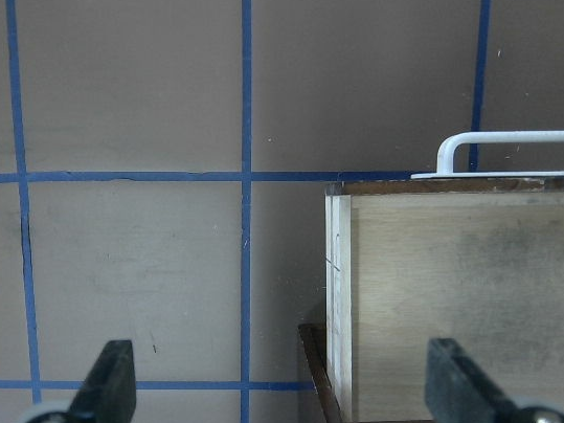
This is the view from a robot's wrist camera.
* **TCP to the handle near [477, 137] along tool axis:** 223 mm
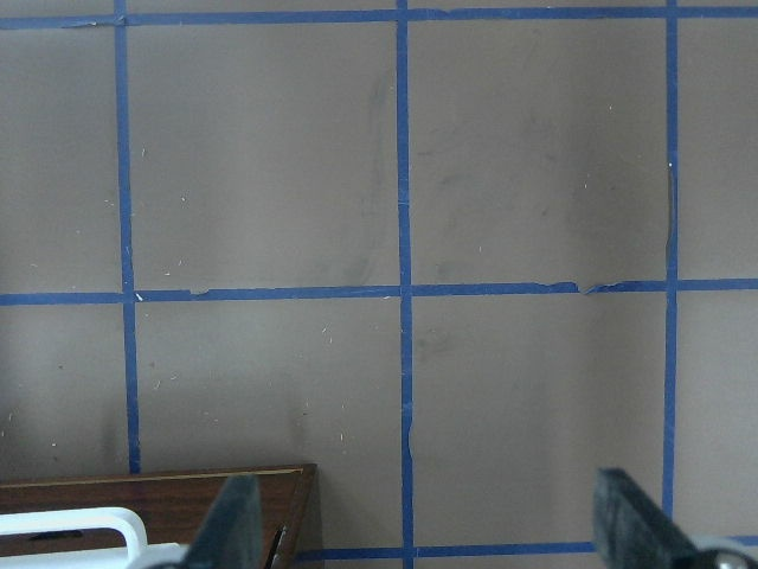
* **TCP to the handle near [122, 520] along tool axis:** 168 mm
